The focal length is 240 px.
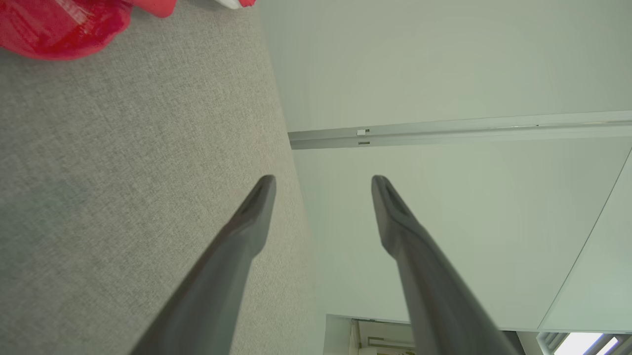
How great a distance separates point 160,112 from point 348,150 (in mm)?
579

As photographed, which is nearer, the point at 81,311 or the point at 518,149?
the point at 81,311

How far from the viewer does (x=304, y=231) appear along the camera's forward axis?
1.518ft

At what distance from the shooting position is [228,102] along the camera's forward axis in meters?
0.234

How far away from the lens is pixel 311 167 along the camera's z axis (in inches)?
30.06

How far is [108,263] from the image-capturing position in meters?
0.126

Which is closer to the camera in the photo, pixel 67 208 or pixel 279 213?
pixel 67 208

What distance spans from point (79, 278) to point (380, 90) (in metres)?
0.602

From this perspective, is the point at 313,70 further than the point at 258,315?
Yes

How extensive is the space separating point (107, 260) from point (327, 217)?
757mm

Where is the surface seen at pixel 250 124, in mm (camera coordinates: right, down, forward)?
(-75, -52, 274)

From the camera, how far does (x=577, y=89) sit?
49.1 centimetres

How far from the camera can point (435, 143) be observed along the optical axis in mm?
635

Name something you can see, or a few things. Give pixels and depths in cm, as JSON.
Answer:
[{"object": "red garment", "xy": [59, 24], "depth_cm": 9.9}]

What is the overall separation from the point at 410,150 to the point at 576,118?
0.374 m

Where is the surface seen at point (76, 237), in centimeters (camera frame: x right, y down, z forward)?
(-11.7, 3.3, 11.2)

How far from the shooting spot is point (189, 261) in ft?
0.593

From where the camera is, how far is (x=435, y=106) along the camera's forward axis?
58.0 centimetres
